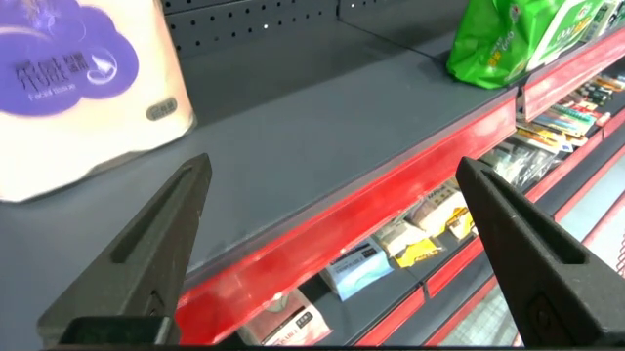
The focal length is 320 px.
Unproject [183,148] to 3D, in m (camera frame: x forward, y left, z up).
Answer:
(0.285, 0.112, 0.029)

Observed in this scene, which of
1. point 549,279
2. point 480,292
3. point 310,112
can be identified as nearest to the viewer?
point 549,279

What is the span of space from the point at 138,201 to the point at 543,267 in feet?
0.821

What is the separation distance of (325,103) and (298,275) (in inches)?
7.09

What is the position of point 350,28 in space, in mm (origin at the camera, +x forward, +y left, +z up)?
(498, -61, 236)

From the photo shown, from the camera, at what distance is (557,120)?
38.97 inches

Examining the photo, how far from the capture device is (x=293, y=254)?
225 mm

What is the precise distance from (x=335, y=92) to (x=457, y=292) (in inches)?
36.25

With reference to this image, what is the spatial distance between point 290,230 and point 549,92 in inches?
14.17

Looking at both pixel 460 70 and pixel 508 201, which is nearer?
pixel 508 201

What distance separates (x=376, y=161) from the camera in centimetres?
26.4

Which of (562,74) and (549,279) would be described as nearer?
(549,279)

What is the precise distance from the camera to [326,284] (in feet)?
2.081

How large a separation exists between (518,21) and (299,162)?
0.796 feet

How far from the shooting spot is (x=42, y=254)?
21.6cm

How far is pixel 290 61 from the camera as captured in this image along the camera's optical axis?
40.9 centimetres

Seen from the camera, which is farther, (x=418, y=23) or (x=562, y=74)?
(x=418, y=23)

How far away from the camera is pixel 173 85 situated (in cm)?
26.6

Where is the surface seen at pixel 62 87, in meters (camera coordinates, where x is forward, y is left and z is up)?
(0.208, 0.160, 0.061)

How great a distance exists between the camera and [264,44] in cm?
45.5

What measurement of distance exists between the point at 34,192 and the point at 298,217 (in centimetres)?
19.2

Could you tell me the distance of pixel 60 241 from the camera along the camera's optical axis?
223mm

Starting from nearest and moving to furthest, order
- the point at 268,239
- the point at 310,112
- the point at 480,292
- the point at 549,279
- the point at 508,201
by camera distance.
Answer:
the point at 549,279 < the point at 508,201 < the point at 268,239 < the point at 310,112 < the point at 480,292
